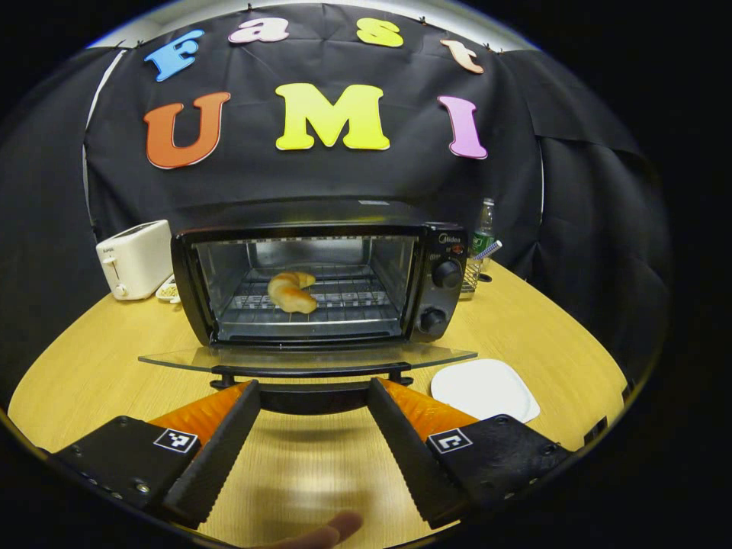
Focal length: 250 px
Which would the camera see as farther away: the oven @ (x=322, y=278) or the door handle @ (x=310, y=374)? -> My answer is the oven.
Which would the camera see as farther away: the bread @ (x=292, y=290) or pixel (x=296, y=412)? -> My answer is the bread @ (x=292, y=290).
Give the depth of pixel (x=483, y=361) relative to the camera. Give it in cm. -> It's 28.5 cm away.
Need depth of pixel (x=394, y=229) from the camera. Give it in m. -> 0.227 m.
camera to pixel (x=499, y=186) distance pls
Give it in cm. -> Roughly 71.0 cm.
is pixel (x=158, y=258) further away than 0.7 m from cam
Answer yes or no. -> No.
